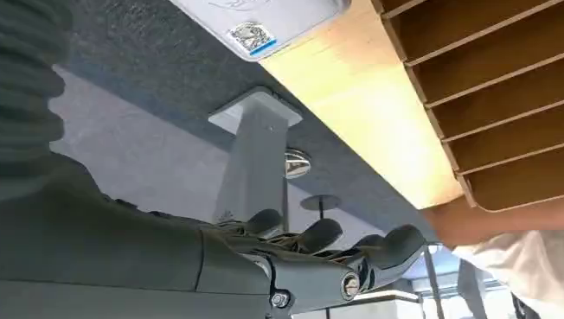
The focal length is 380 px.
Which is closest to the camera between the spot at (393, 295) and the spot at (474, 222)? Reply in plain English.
It looks like the spot at (474, 222) is nearer.
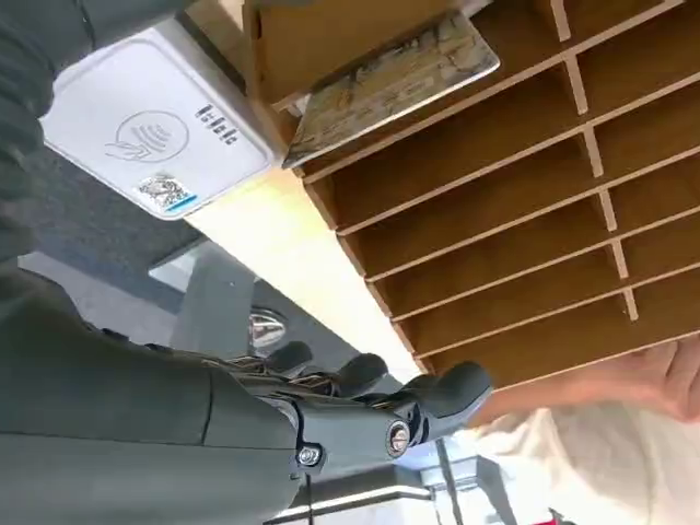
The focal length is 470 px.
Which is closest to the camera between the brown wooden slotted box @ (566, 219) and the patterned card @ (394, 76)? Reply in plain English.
It looks like the patterned card is nearer.
